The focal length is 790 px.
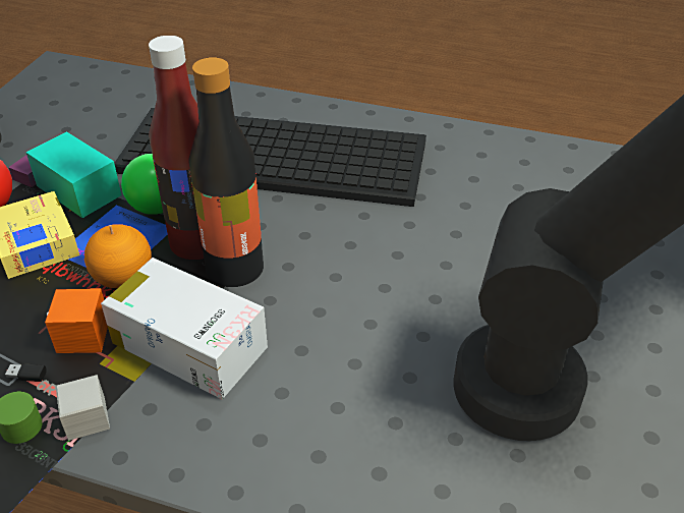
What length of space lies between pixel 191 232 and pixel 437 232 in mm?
262

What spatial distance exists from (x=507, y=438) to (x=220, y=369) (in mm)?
247

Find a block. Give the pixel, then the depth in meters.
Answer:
[74,173], 0.856 meters

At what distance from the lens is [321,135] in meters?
0.966

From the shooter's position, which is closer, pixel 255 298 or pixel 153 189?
pixel 255 298

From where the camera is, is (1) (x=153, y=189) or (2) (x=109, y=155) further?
(2) (x=109, y=155)

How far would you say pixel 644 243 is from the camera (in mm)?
526

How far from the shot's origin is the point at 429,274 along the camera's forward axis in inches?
31.88

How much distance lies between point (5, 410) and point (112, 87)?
0.569 m

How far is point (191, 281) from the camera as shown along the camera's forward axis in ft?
2.367

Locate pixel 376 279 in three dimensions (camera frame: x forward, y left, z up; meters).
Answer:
(0.804, -0.035, -0.023)

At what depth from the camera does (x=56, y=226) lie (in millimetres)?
817

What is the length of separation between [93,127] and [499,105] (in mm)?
1937

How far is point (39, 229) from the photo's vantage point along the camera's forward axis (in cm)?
81.4

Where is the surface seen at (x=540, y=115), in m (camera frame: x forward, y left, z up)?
(2.663, -0.667, 0.473)

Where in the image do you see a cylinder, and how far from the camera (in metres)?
[16,417], 0.642 metres

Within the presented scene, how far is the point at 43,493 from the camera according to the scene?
1.607 meters

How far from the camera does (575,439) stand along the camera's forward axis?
663mm

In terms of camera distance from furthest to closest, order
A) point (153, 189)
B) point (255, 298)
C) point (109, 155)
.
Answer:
point (109, 155), point (153, 189), point (255, 298)
